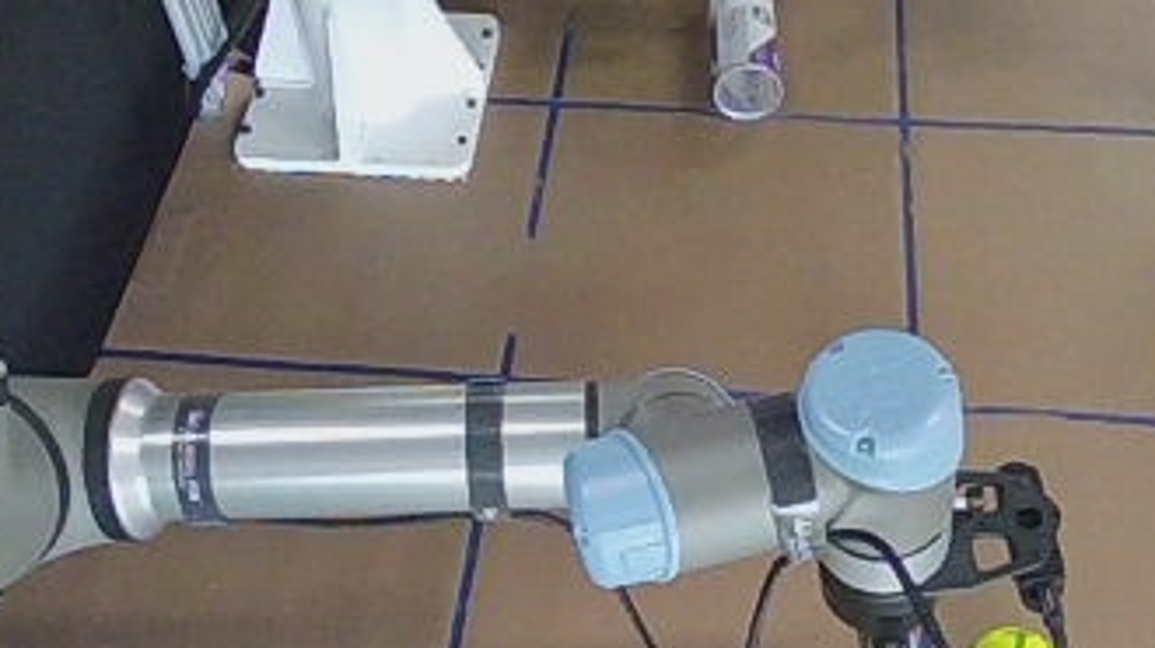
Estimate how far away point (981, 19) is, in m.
1.572
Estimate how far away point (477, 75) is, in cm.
146.8
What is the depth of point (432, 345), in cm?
127.3
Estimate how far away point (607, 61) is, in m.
1.520
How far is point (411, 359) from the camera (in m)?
1.266
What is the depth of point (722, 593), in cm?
111.6
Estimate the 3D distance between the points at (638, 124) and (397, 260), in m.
0.322
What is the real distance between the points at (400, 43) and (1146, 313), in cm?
82.5
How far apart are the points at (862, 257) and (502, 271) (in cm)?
37.5
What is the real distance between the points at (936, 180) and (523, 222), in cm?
45.0
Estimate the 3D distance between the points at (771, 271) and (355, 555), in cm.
50.9
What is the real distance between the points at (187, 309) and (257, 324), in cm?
7.3
